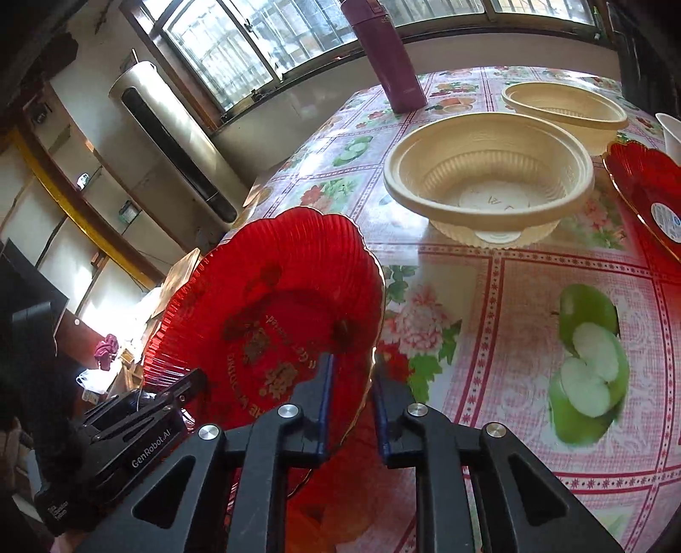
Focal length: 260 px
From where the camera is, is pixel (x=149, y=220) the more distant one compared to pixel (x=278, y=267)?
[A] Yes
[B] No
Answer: A
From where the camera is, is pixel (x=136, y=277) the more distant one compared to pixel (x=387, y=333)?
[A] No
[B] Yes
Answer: B
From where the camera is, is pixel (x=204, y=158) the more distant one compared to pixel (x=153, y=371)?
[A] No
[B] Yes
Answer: B
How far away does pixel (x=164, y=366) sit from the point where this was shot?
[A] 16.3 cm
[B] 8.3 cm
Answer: A
